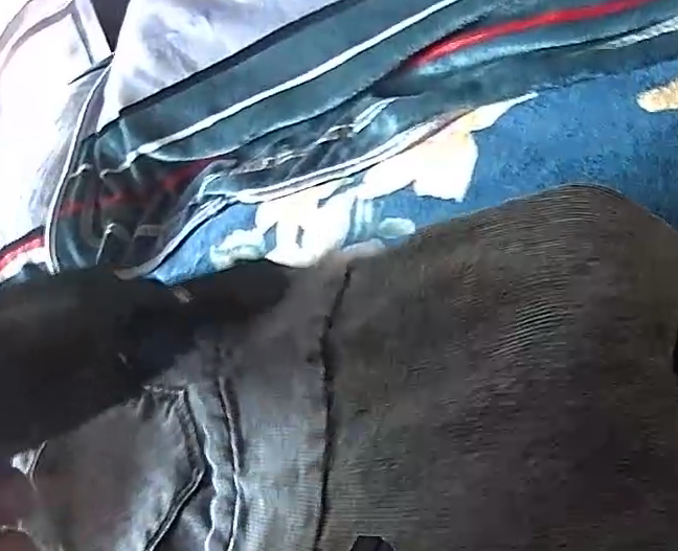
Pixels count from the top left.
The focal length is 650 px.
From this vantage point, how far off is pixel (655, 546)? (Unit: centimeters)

11.3 cm.

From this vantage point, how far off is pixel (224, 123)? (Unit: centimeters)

47.8 cm.

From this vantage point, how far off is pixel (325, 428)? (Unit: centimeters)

18.7 cm.

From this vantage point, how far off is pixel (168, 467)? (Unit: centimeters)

27.2 cm.

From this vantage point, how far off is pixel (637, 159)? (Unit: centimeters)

21.4 cm.

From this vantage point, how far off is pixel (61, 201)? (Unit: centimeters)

55.0 cm.

